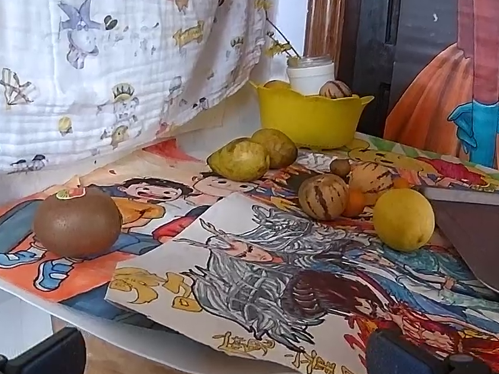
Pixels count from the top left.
Query: If a bug swapped left and right in a detector, which object would it wrongly call the left one, the yellow lemon or the brown kiwi?
Result: the yellow lemon
Query: If this shot were displayed mirrored, like a selfie preview, is the brown kiwi on the left or right of the yellow lemon?
Result: right
